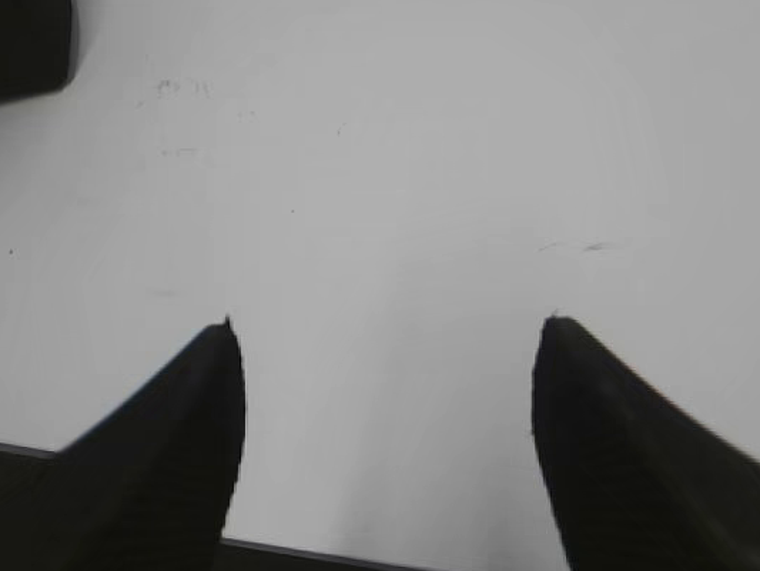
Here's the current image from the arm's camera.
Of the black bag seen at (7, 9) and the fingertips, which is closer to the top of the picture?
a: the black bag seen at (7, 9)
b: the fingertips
a: the black bag seen at (7, 9)
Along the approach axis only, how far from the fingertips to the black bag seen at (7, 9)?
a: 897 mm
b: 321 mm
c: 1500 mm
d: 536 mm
b: 321 mm
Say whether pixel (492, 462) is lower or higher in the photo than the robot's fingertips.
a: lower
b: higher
a: lower
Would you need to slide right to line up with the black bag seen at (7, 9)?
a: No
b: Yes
a: No
